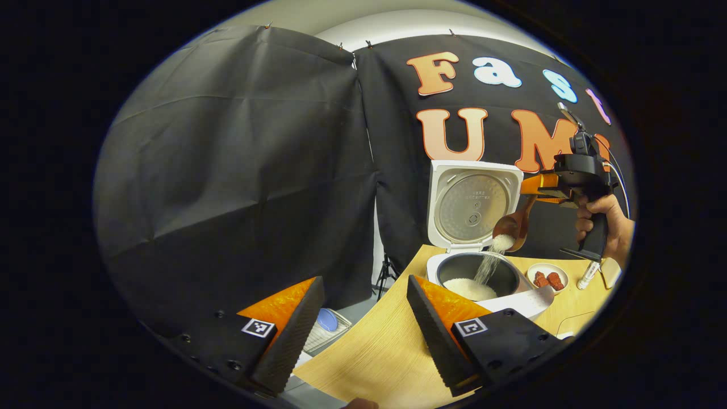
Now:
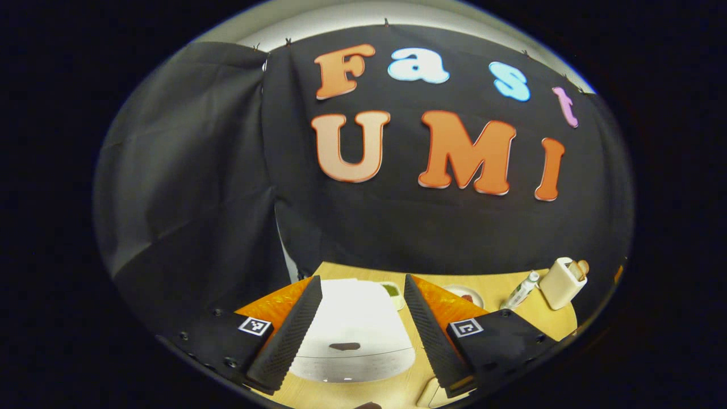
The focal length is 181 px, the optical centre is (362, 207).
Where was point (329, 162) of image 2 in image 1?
[436, 149]
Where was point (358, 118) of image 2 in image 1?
[460, 113]
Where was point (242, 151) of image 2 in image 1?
[352, 136]
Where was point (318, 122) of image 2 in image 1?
[423, 115]
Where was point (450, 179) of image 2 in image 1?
[539, 166]
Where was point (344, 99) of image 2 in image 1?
[443, 96]
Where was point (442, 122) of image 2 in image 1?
[526, 119]
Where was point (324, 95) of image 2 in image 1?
[425, 92]
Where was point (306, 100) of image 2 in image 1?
[408, 96]
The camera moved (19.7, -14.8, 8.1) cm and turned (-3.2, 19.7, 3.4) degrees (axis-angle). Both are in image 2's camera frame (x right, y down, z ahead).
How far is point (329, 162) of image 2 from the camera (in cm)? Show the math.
Same point in image 1: (436, 149)
Lens distortion: too large to triangulate
Estimated depth ≈ 74.9 cm
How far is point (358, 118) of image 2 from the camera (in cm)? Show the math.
Same point in image 1: (460, 113)
Lens distortion: too large to triangulate
Estimated depth ≈ 62.7 cm
